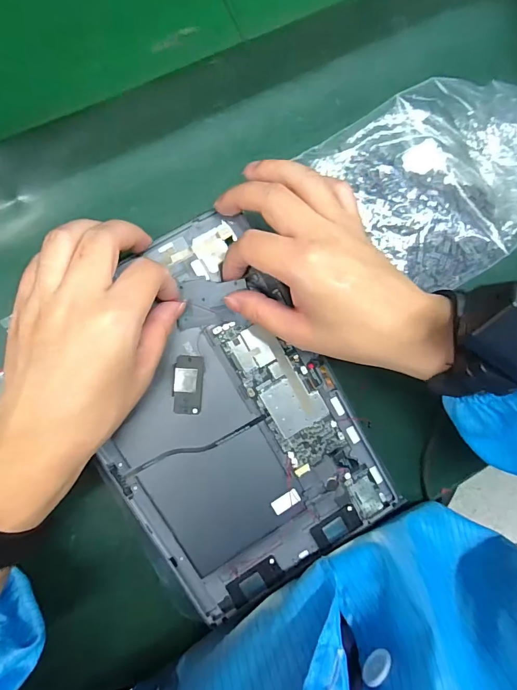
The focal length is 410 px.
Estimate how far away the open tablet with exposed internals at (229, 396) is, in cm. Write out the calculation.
Edges: (154, 242), (328, 549)
Real size ≈ 24.8 cm
Size in the image = sqrt((328 - 154)^2 + (549 - 242)^2) = 353 px
Distance from the camera = focal length * real size / size in the image = 410 * 24.8 / 353 = 28.8 cm
